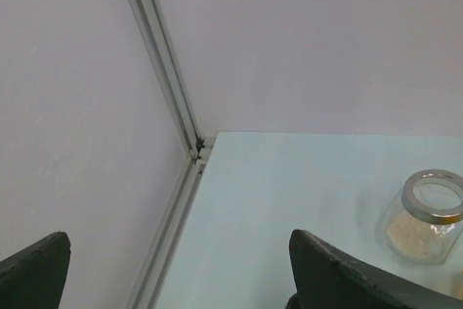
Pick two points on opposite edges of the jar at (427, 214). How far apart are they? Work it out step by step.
Physical size ≈ 11.8 cm
Endpoints: (405, 256), (451, 172)
Size in pixels = sqrt((451 - 405)^2 + (256 - 172)^2) = 96 px
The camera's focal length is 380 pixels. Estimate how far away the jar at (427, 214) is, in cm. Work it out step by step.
Distance from the camera = focal length * physical size / size in pixels = 380 * 11.8 / 96 = 46.7 cm
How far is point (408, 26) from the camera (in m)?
0.491
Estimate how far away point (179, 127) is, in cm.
73.8
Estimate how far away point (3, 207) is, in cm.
38.9
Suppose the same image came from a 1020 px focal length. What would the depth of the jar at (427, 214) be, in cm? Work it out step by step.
Distance from the camera = focal length * physical size / size in pixels = 1020 * 11.8 / 96 = 125.4 cm
